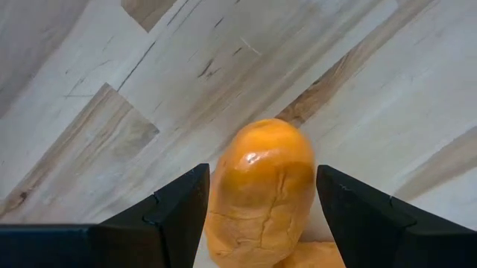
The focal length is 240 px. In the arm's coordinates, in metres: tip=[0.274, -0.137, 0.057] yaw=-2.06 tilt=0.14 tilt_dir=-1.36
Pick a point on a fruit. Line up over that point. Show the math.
Fruit: at (262, 187)
Spot straight below the gripper: (261, 176)
Gap right in the picture ≈ 0.001 m
Gap up in the picture ≈ -0.006 m
Picture right, in the arm's axes = (cos(yaw), sin(yaw)) = (cos(-2.06), sin(-2.06)) = (-0.470, -0.883)
Picture up, in the arm's axes = (-sin(yaw), cos(yaw)) = (0.883, -0.470)
Move = gap right × picture right + gap up × picture up = 0.001 × (-0.470, -0.883) + (-0.006) × (0.883, -0.470) = (-0.006, 0.002) m
New position = tip + move = (0.274, -0.137) + (-0.006, 0.002) = (0.268, -0.135) m
Distance to move = √((-0.006)² + 0.002²) = 0.006 m
Lined up already (within 0.02 m)? 0.006 < 0.02, so yes
